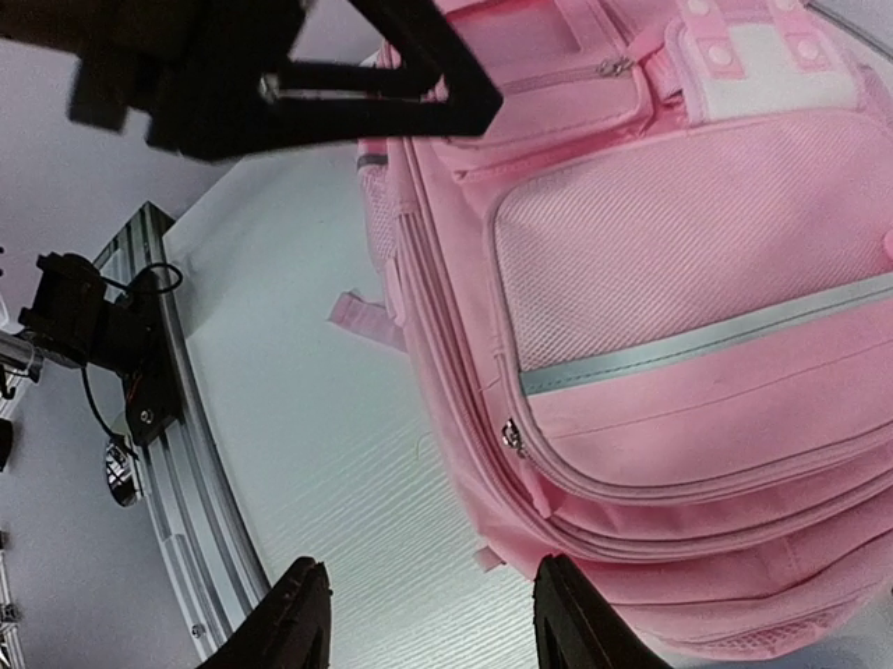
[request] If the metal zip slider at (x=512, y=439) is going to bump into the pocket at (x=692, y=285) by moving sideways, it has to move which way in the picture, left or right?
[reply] right
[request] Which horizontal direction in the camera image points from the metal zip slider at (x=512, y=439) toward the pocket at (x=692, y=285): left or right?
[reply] right
